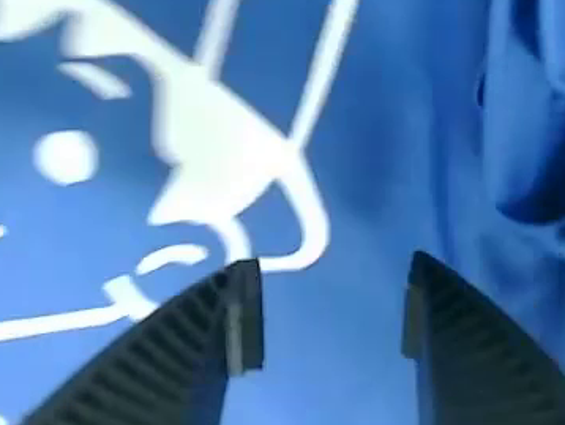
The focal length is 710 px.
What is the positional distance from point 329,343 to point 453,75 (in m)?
0.068

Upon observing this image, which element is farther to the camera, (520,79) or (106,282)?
(106,282)

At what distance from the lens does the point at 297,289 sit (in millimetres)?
160

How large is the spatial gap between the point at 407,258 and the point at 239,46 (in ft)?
0.190

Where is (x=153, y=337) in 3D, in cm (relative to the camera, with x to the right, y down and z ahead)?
(-1.9, 1.9, 10.9)

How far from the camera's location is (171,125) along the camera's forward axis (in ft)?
0.473

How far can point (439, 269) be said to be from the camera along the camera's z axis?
0.126 m

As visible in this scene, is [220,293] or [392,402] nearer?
[220,293]

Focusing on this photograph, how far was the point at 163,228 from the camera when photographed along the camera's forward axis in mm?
155

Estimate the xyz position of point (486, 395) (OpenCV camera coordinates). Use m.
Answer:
(0.027, 0.024, 0.094)

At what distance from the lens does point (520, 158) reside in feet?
0.424

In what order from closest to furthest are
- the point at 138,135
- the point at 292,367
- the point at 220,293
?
the point at 220,293, the point at 138,135, the point at 292,367

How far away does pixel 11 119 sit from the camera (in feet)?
0.478

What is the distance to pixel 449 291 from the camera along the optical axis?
0.119 meters

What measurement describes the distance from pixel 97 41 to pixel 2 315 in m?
0.070

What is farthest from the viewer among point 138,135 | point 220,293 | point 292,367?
point 292,367

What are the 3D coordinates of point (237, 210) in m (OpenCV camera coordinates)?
(-0.010, 0.000, 0.152)

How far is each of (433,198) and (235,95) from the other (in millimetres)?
46

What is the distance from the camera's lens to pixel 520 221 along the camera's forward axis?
13.3cm

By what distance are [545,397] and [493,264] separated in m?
0.056

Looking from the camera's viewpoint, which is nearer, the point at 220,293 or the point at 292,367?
the point at 220,293

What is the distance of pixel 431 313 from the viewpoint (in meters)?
0.114

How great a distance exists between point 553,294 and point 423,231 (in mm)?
29
